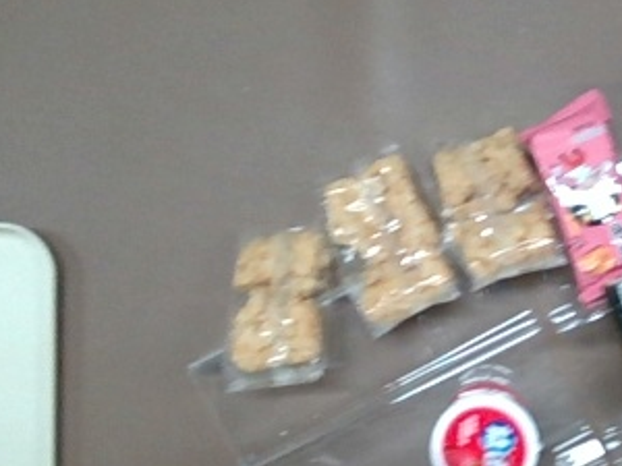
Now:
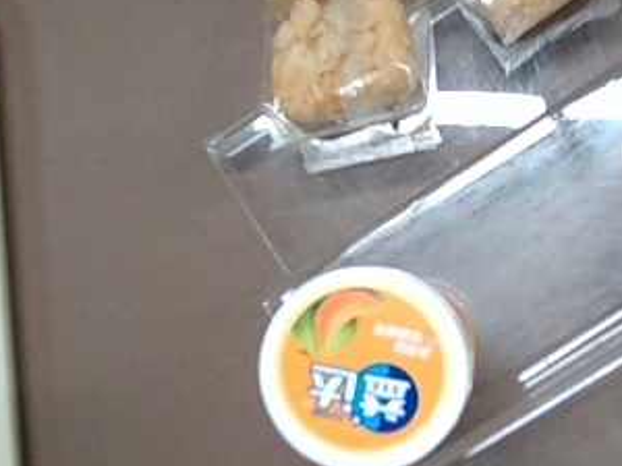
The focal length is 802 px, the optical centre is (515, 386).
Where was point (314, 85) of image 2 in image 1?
[255, 355]
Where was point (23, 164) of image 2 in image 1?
[71, 356]
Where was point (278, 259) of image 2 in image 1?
[231, 433]
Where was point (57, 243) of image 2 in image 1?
[89, 408]
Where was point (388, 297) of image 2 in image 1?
out of view
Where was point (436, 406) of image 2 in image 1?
out of view
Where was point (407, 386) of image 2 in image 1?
out of view
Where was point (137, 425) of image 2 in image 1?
out of view
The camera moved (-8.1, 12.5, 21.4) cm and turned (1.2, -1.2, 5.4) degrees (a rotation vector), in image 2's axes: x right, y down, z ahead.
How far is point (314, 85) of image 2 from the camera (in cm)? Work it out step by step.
Same point in image 1: (255, 355)
Lens distortion: small
Without the rotation = (255, 355) rotated by (-1.2, 1.2, -5.4) degrees = (273, 396)
Parallax in y = 396 − 85 = 311 px
Pixels from centre = 396 − 386 = 10 px
Depth = (focal length × move down − pixels from centre × move ahead) / parallax = (802 × 12.5 − 10 × 21.4) / 311 = (10025 − 214) / 311 = 9811 / 311 = 31.5 cm
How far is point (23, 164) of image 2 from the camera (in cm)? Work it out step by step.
Same point in image 1: (71, 356)
Lens distortion: small
Without the rotation = (71, 356) rotated by (-1.2, 1.2, -5.4) degrees = (93, 414)
Parallax in y = 414 − 164 = 250 px
Pixels from centre = 414 − 386 = 28 px
Depth = (focal length × move down − pixels from centre × move ahead) / parallax = (802 × 12.5 − 28 × 21.4) / 250 = (10025 − 599.2) / 250 = 9425.8 / 250 = 37.7 cm
